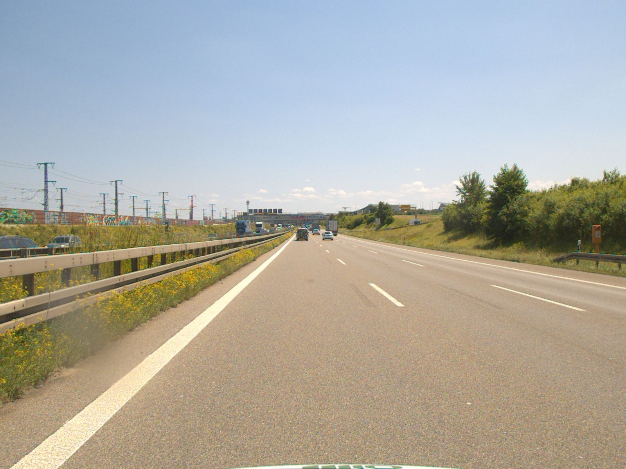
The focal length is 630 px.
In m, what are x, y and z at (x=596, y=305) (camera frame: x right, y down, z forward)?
(6.10, 1.46, 13.55)

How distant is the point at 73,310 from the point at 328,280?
1239cm

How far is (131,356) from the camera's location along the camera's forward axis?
24.9 feet

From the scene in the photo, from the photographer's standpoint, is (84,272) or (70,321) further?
(84,272)

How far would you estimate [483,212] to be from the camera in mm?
72454

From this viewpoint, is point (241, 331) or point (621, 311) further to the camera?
point (621, 311)

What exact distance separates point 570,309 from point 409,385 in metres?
7.74

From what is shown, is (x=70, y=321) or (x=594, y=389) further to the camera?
(x=70, y=321)

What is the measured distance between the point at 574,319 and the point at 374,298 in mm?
4597

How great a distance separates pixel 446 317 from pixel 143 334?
541cm

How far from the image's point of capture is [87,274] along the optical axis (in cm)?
1000

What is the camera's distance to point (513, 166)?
64.0 m

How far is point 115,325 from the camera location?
28.5 feet

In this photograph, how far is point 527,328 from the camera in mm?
10190

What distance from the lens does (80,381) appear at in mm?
6387

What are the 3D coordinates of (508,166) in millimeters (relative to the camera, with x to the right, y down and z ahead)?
(20028, -6603, 64421)

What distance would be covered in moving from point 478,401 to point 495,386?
1.97 ft

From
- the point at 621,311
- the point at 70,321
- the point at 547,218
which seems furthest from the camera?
the point at 547,218

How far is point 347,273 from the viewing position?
917 inches

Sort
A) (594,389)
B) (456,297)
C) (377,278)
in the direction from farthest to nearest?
(377,278) → (456,297) → (594,389)

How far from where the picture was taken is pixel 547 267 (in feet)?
93.2

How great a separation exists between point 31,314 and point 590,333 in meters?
7.96

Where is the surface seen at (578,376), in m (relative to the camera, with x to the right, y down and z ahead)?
(2.89, 1.47, 6.85)
